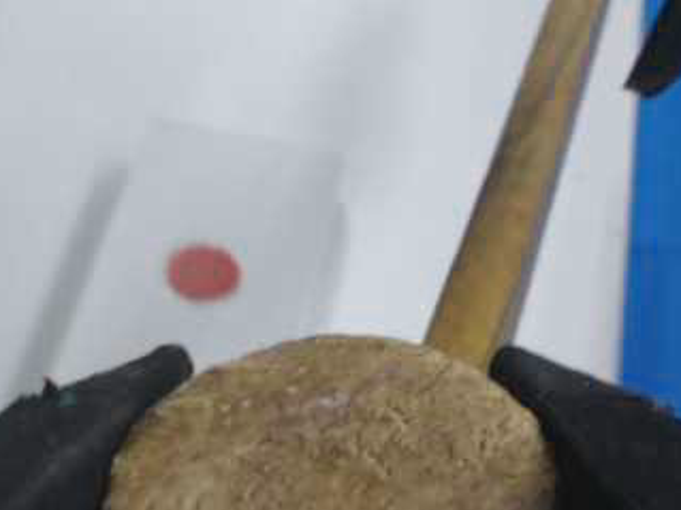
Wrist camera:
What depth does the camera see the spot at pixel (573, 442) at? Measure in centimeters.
12.2 centimeters
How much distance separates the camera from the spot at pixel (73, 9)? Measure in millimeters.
445 millimeters
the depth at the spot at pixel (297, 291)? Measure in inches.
14.2 inches
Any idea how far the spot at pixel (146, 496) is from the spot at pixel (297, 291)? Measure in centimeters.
24.9 centimeters
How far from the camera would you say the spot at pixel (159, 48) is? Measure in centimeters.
43.7 centimeters
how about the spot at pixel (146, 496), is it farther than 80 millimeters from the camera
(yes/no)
Yes
